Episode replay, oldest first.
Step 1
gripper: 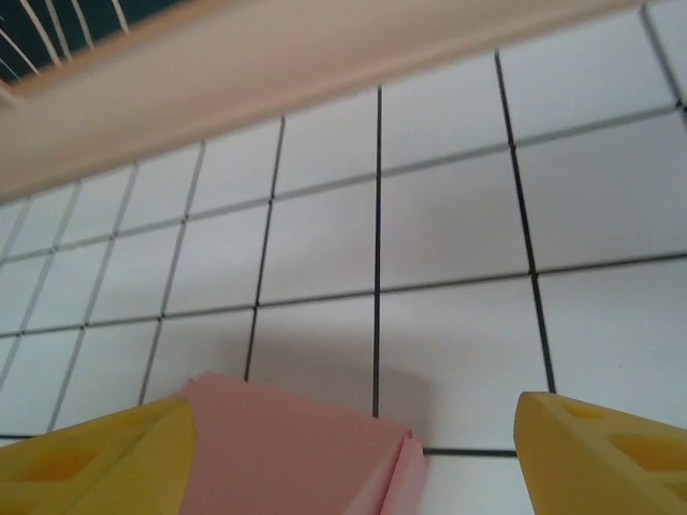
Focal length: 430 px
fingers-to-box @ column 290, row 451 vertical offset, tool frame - 0.10 meters down
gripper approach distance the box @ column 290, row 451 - 0.08 meters
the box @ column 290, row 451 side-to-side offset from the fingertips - 0.03 meters left
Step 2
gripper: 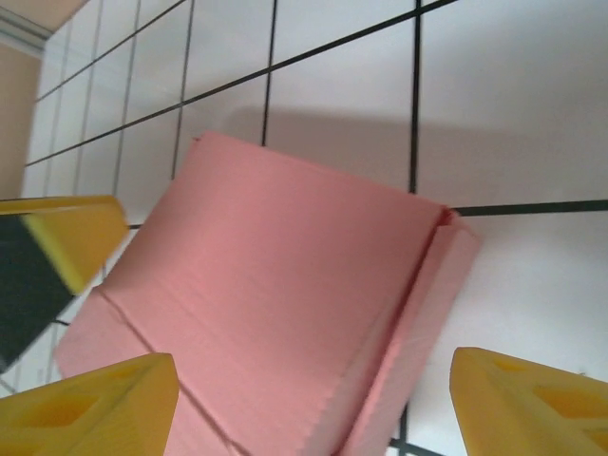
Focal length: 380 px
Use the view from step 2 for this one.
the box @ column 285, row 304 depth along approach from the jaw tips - 0.05 meters
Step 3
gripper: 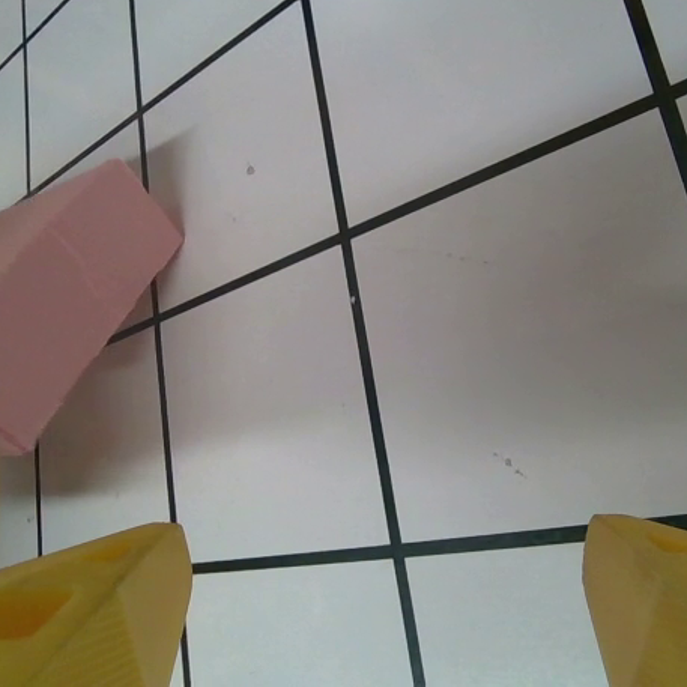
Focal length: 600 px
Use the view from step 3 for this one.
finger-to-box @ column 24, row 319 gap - 0.15 meters
